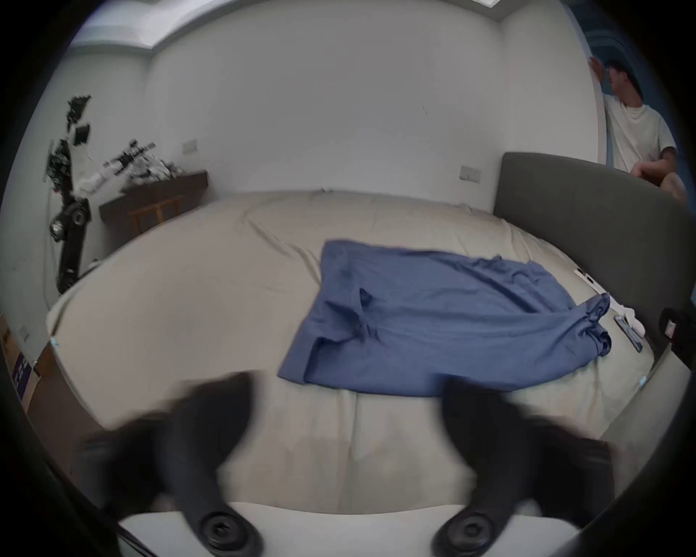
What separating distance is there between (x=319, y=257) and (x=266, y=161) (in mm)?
1224

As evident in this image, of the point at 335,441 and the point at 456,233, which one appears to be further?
the point at 456,233

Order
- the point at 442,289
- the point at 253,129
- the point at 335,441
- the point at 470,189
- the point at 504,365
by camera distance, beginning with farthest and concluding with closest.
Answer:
the point at 470,189
the point at 253,129
the point at 442,289
the point at 504,365
the point at 335,441

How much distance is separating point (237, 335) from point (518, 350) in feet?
1.30

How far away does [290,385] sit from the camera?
0.634ft

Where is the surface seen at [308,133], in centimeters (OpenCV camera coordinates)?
(-26.6, -97.1, 113.2)

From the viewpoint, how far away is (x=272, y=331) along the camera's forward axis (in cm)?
25.8

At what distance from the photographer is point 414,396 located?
0.18 meters

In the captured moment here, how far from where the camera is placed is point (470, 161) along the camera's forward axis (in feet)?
3.76

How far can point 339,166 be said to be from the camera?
124.9 centimetres

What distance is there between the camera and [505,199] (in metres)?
1.10

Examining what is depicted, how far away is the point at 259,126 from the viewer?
1096 millimetres

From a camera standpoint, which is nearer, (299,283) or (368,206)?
(299,283)

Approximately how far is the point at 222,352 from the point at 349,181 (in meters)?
1.33

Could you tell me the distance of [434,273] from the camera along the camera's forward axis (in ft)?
1.32

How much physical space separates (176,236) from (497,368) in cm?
94.4

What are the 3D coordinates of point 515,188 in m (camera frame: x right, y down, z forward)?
(1.096, -0.601, 0.974)

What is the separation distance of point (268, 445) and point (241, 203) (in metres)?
1.16

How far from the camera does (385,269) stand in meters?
0.41

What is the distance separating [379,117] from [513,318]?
136.1cm

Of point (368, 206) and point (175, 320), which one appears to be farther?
point (368, 206)

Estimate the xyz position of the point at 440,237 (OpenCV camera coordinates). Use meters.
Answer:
(0.300, -0.138, 0.625)

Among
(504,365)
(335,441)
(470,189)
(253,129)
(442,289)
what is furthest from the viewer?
(470,189)
